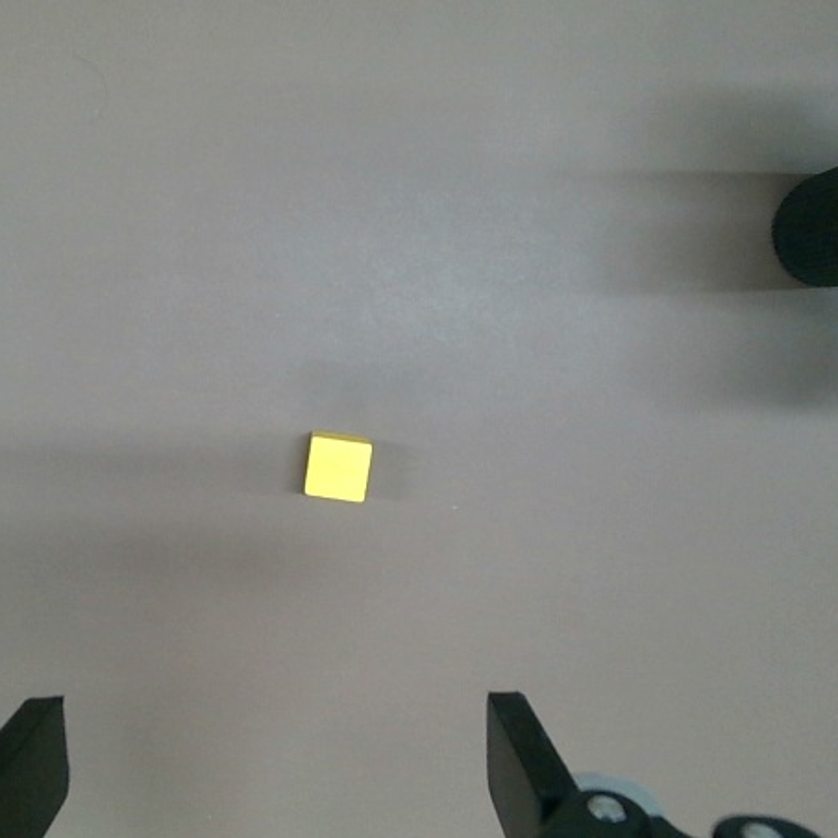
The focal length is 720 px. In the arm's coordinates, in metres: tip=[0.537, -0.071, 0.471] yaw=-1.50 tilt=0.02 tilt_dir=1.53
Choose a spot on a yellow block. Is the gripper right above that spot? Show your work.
Yellow block: at (339, 468)
Spot straight below the gripper: (318, 460)
Gap right in the image ≈ 0.017 m
Gap up in the image ≈ -0.007 m
Image right, in the arm's axes = (cos(yaw), sin(yaw)) = (cos(-1.50), sin(-1.50)) = (0.071, -0.997)
Image up, in the arm's axes = (-sin(yaw), cos(yaw)) = (0.997, 0.071)
Move = gap right × image right + gap up × image up = 0.017 × (0.071, -0.997) + (-0.007) × (0.997, 0.071) = (-0.006, -0.017) m
Target = tip + move = (0.537, -0.071) + (-0.006, -0.017) = (0.531, -0.088) m
Length of the move = √((-0.006)² + (-0.017)²) = 0.018 m
Lined up (within 0.02 m)? 0.018 < 0.02, so yes
